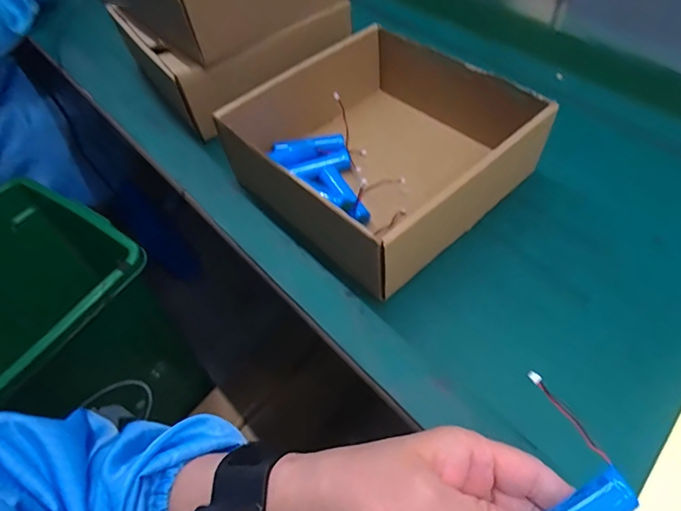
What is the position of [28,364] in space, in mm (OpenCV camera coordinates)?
(-355, 124, 518)

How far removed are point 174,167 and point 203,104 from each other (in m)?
0.073

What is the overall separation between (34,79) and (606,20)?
66.77 inches

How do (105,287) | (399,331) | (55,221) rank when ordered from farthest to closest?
1. (55,221)
2. (105,287)
3. (399,331)

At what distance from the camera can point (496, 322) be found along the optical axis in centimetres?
32.7

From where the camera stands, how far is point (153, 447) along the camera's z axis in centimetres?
25.7

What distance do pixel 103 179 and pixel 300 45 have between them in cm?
58.7

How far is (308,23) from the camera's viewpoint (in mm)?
452

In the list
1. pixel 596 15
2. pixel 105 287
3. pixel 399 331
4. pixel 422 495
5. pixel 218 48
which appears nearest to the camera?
pixel 422 495

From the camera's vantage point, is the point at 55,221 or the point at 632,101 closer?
the point at 632,101

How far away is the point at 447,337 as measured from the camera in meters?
0.324

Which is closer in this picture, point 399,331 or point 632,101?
point 399,331

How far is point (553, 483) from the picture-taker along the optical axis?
214 millimetres

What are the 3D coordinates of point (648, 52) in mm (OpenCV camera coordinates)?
(1049, -690, 1518)

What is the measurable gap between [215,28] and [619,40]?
1.659 metres

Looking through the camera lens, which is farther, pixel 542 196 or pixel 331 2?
pixel 331 2

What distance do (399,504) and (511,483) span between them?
0.222 ft

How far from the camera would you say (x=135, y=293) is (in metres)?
0.957

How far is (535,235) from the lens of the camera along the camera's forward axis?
363mm

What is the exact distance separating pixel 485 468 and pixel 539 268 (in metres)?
0.186

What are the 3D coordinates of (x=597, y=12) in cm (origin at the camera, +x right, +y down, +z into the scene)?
(88.0, -83.0, 152.8)

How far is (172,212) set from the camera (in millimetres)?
906

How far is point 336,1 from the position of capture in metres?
0.463
